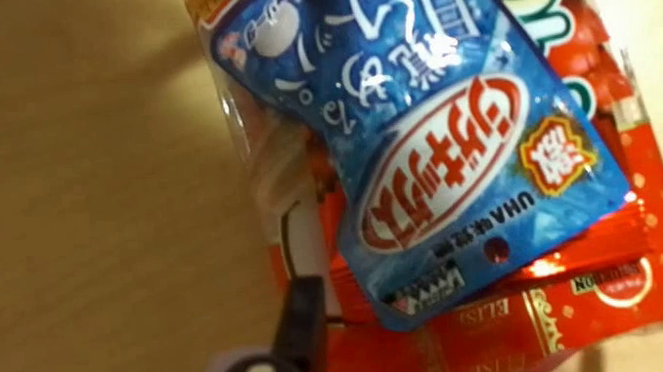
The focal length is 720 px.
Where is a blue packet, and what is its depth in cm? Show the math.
Pixel: (375, 43)
Edge pixels: (328, 149), (520, 28)
Size in the image = sqrt((520 - 328)**2 + (149 - 28)**2) = 227 px
Physical size ~ 6.8 cm
Depth = focal length * physical size / size in the image = 720 * 6.8 / 227 = 21.6 cm
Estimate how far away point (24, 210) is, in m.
0.28
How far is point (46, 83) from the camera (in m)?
0.28
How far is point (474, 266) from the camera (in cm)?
22.0
